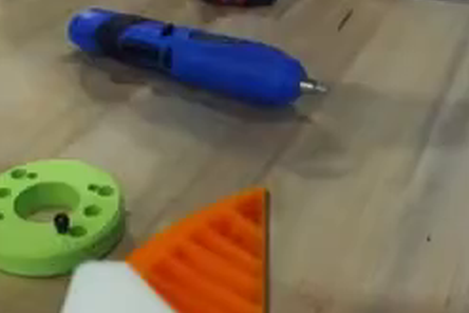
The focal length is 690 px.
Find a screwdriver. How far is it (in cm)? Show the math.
Position in the image: (226, 65)
Edge pixels: (72, 20), (322, 92)
Size in the image = √((322 - 72)² + (92 - 20)²) = 260 px
Real size ≈ 21.7 cm
Depth = focal length · real size / size in the image = 690 · 21.7 / 260 = 57.6 cm
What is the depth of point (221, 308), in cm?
15.5
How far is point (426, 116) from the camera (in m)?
0.548
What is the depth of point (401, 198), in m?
0.462
